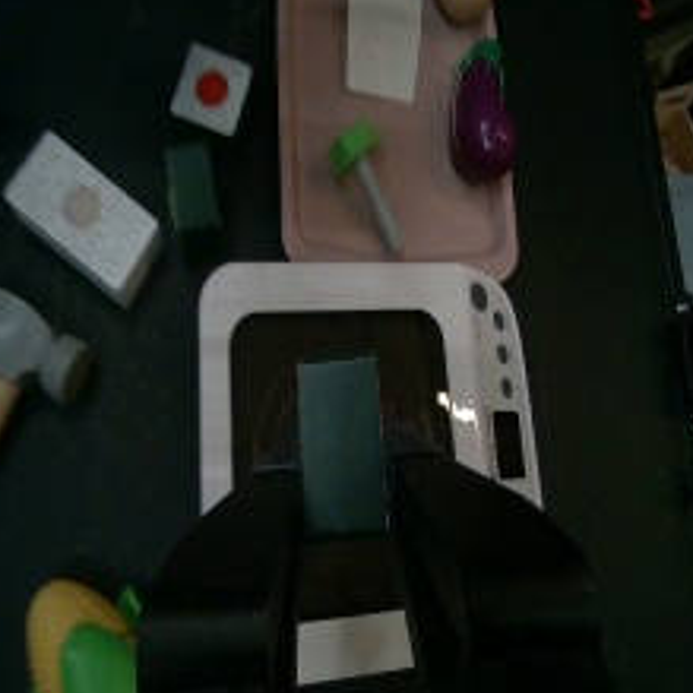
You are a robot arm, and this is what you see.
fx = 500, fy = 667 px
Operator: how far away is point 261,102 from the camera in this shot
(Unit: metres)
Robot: 0.286 metres
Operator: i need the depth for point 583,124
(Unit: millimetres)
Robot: 339 millimetres
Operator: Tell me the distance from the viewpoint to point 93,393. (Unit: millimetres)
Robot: 238 millimetres
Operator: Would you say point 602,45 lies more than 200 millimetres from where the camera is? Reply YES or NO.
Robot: YES
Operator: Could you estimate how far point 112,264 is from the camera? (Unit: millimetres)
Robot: 235 millimetres
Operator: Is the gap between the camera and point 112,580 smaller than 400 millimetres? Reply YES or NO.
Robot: YES
